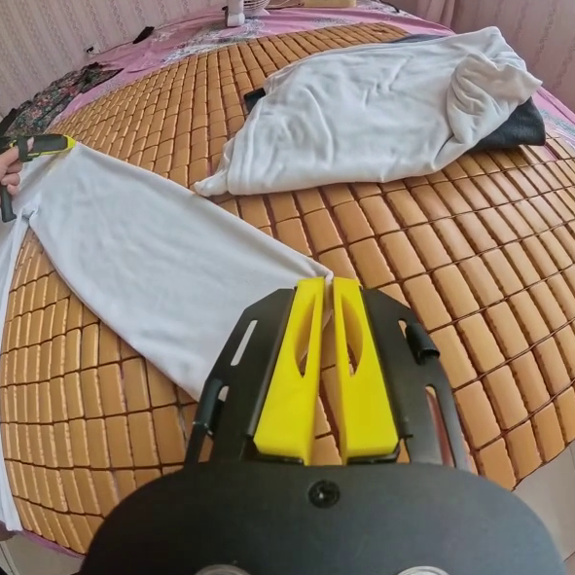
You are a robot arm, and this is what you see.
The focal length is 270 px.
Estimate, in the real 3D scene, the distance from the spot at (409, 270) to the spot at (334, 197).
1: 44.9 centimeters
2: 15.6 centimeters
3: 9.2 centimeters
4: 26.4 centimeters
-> 3
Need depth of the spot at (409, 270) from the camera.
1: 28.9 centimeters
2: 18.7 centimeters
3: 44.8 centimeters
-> 2
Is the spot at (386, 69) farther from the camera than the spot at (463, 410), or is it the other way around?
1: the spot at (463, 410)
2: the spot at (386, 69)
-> 2
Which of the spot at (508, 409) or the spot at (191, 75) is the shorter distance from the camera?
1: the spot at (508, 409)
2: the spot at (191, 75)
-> 1
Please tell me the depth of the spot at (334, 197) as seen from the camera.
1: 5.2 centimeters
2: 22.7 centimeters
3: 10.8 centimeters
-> 2
